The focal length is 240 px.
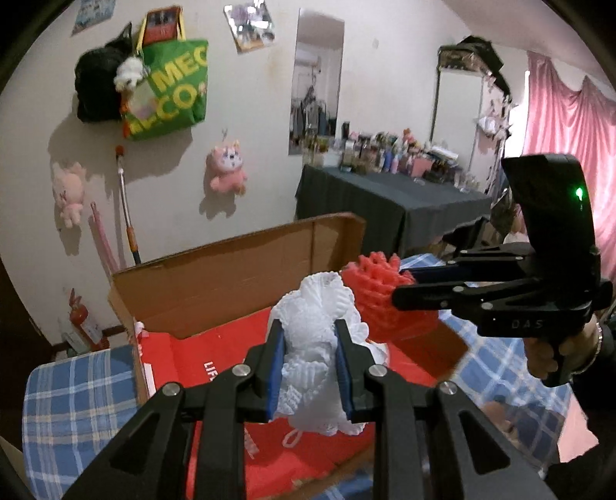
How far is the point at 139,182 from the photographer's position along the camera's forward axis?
78.8cm

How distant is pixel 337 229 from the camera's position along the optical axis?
37.1 cm

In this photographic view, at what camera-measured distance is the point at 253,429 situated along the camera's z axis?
0.696ft

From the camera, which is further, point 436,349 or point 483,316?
point 436,349

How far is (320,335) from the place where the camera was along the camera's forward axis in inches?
4.09

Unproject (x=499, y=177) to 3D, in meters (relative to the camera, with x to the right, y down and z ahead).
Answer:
(1.745, -0.820, 1.514)

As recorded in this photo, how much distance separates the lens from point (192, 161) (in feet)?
2.90

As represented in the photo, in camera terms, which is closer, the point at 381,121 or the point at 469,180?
the point at 469,180

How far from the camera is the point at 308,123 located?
3.512 ft

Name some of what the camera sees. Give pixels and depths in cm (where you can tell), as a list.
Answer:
- green bag [169, 92]: 52.2 cm
- blue plaid tablecloth [69, 407]
- open cardboard box [239, 269]: 30.6 cm
- red pouf [380, 296]: 16.5 cm
- dark cluttered table [389, 196]: 83.3 cm
- white mesh bath pouf [312, 307]

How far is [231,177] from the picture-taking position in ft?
3.09

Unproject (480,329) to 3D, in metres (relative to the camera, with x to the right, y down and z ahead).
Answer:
(0.098, 0.035, 0.105)

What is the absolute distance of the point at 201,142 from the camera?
0.86m

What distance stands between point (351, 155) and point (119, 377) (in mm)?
1257

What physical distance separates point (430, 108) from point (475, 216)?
1015mm

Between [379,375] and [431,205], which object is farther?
[431,205]

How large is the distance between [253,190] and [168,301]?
3.194ft

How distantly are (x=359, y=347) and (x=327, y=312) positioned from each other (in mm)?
29
